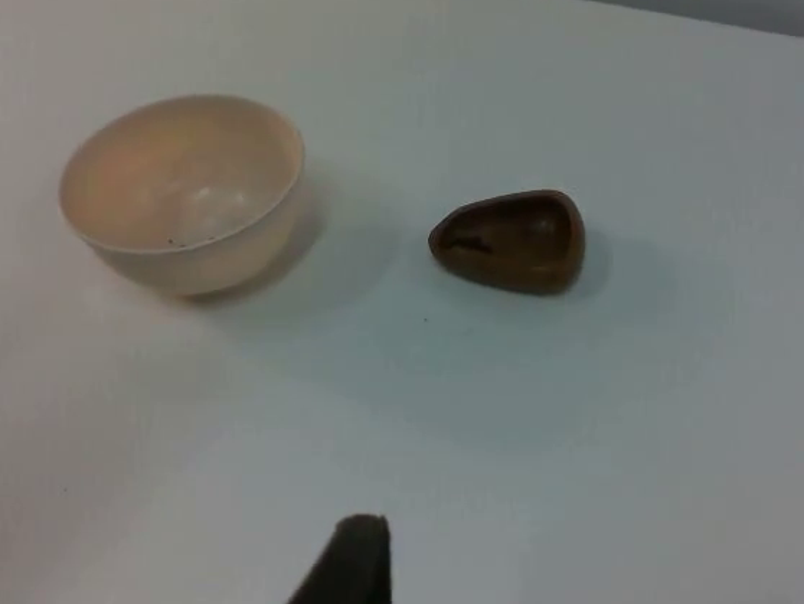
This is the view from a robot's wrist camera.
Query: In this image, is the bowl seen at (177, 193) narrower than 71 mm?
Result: nope
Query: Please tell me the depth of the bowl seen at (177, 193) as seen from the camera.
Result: 590 mm
